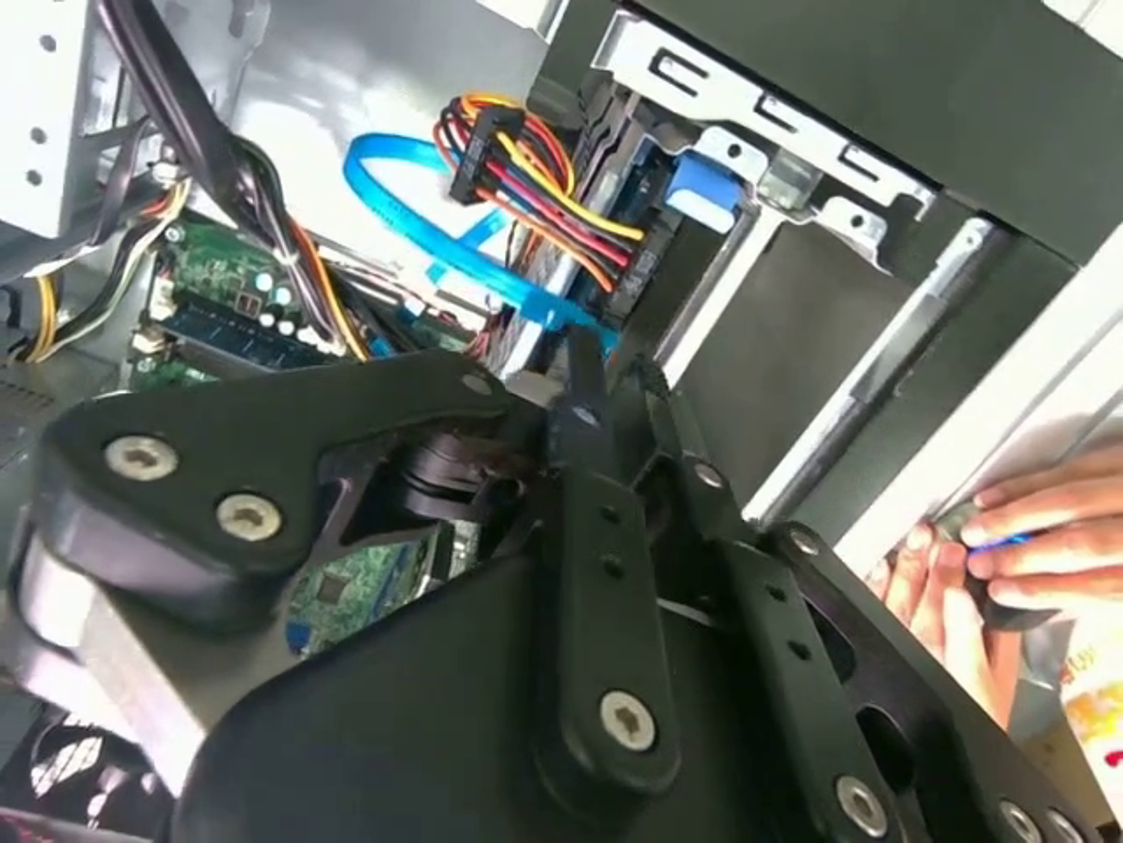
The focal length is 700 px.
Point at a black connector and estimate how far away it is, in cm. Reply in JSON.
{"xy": [497, 118], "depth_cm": 16.4}
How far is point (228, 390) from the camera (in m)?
0.082
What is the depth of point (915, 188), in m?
0.154
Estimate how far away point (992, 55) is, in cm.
13.7
